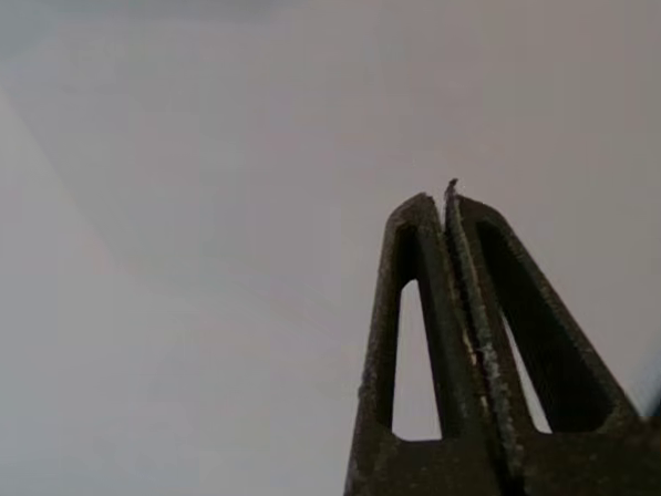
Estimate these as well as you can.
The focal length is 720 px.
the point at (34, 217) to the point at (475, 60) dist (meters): 0.273
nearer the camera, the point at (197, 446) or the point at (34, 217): point at (34, 217)
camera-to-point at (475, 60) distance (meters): 0.332
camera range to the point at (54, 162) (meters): 0.400
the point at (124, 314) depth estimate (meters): 0.483
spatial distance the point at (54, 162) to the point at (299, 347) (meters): 0.195
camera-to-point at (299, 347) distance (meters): 0.486
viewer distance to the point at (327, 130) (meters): 0.366
